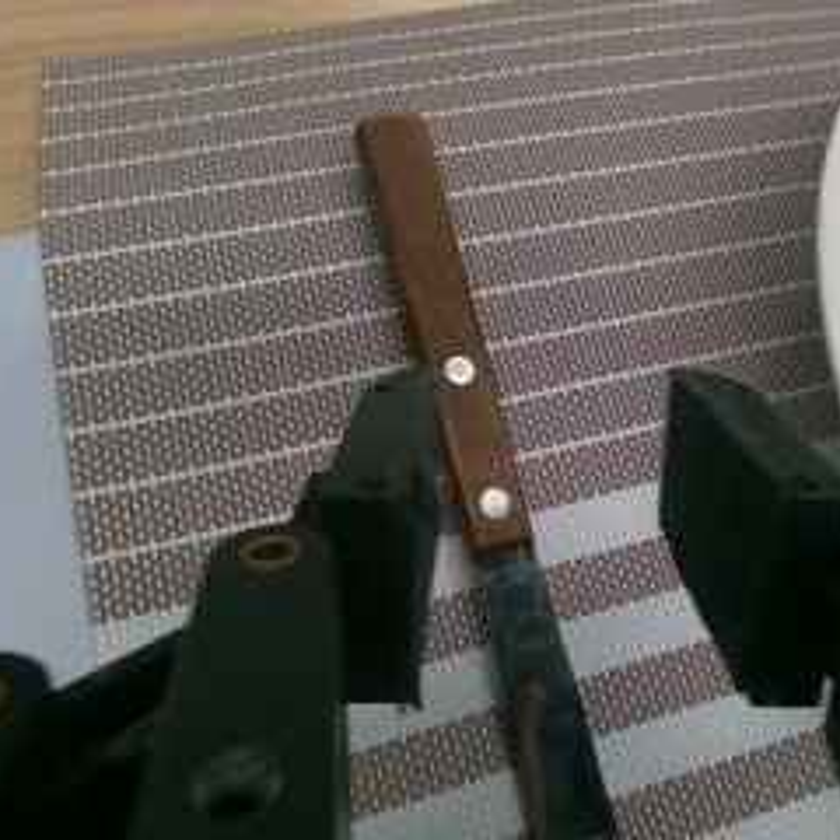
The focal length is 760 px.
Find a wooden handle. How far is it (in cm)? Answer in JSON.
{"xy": [397, 148], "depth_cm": 16.9}
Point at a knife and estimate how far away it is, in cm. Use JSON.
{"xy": [544, 722], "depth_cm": 14.3}
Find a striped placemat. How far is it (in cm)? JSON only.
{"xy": [628, 117], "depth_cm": 19.5}
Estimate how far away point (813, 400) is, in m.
0.17
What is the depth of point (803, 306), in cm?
18.3
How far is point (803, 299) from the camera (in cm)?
18.3
